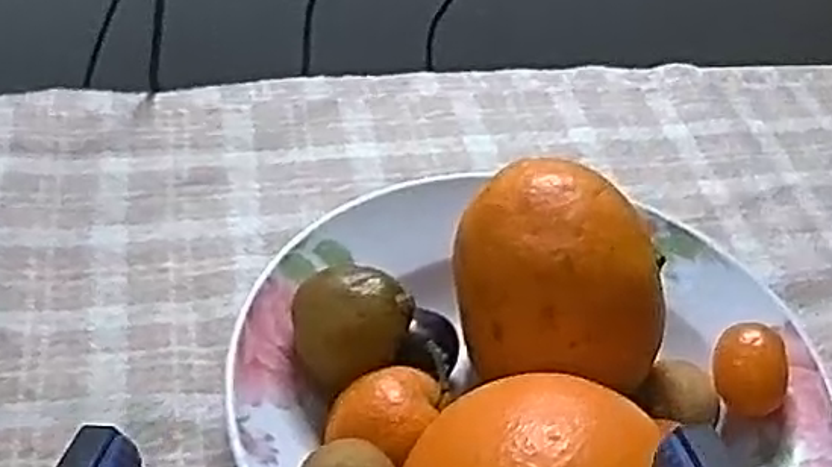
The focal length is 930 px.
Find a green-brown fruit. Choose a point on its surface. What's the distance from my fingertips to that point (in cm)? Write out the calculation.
Where the fingertips would meet: at (395, 437), depth ≈ 13.1 cm
Green-brown fruit: at (352, 316), depth ≈ 24.6 cm
Forward = object depth - fingertip depth = 24.6 - 13.1 = 11.5 cm
Right of the fingertips ≈ -1.2 cm
Down from the fingertips ≈ -0.3 cm
Distance = √(forward² + right² + down²) = √(11.5² + (-1.2)² + (-0.3)²) = 11.6 cm
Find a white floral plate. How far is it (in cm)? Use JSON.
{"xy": [402, 226], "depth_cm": 29.8}
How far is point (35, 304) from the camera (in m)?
0.289
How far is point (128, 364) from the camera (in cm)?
27.5
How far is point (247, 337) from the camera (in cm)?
24.9
